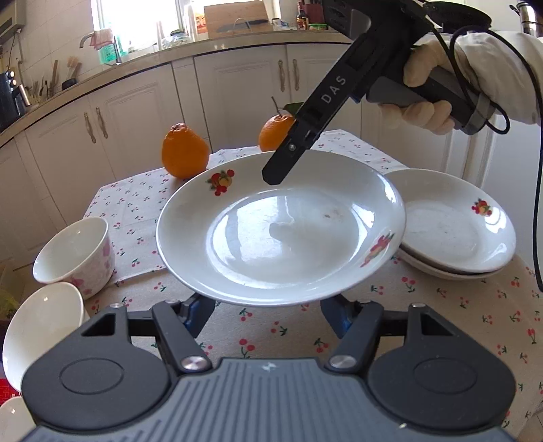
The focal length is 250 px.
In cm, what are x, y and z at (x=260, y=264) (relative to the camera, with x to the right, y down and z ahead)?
(-0.6, 2.4, 17.2)

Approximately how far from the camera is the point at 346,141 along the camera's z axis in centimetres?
48.2

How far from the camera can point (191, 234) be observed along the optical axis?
0.187 meters

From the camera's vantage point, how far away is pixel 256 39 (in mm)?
780

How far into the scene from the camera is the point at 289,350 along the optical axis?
0.561 feet

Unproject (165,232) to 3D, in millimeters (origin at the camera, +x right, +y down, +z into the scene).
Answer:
(-72, 2, 165)

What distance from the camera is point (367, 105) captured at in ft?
3.505

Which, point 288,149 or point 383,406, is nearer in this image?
point 383,406

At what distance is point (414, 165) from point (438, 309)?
3.036 feet

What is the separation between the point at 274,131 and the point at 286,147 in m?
0.235

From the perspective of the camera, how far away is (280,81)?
37.35 inches

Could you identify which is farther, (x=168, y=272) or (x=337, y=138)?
(x=337, y=138)

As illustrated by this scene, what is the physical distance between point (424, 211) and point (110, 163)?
1.126 metres

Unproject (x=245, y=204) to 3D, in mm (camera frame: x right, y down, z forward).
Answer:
(-21, -22, 225)

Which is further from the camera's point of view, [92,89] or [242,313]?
[92,89]

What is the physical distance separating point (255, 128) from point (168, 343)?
42.93 inches

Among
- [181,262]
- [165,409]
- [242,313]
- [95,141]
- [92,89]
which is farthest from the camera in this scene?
[95,141]

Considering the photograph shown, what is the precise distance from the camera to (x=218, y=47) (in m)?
0.763

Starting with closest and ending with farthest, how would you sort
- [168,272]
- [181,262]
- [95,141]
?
[181,262], [168,272], [95,141]

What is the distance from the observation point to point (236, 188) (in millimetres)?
233

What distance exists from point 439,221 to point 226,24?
56.04 inches

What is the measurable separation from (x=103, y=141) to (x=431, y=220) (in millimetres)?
1132

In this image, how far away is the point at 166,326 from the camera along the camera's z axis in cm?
7.6
